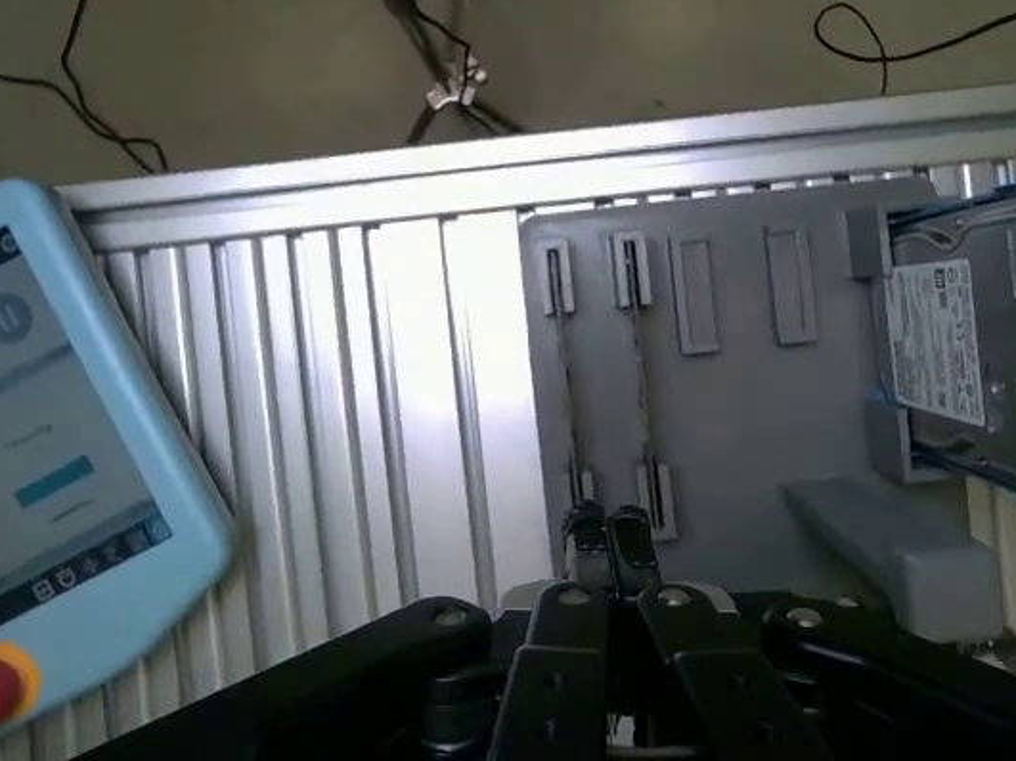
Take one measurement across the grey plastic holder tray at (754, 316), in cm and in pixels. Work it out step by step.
Actual size ≈ 16.4 cm
Edge pixels: (543, 449), (897, 412)
Size in the image = √((897 − 543)² + (449 − 412)²) = 356 px
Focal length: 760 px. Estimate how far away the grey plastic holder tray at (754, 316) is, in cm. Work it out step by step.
Distance from the camera = focal length × actual size ÷ size in the image = 760 × 16.4 ÷ 356 = 35.0 cm
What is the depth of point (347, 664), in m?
0.091
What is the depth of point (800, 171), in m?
0.375
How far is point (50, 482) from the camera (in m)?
0.342
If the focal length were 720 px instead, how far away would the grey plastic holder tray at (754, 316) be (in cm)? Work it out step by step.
Distance from the camera = focal length × actual size ÷ size in the image = 720 × 16.4 ÷ 356 = 33.2 cm
